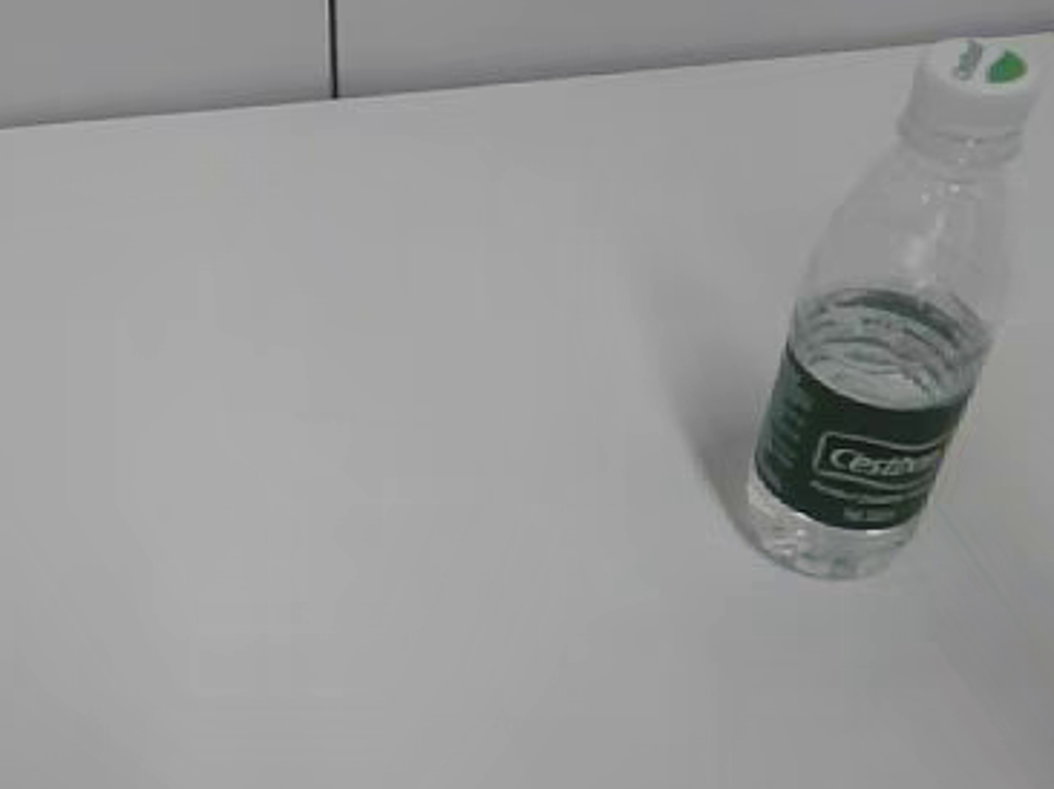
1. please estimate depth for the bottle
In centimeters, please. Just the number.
42.1
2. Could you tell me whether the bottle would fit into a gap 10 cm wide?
yep
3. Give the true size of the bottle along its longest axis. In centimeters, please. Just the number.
17.4
